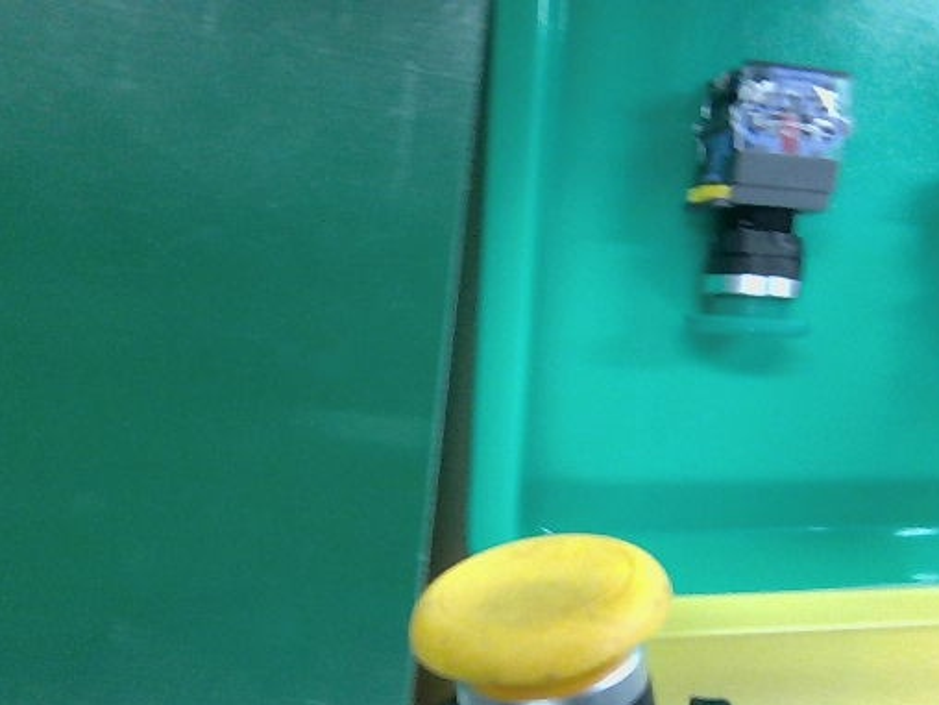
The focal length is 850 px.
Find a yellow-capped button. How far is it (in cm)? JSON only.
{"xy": [536, 615], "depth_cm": 14.7}
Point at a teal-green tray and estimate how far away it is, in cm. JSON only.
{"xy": [819, 461], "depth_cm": 30.1}
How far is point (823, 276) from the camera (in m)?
0.286
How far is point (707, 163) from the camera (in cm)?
25.7
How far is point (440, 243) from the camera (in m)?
0.191
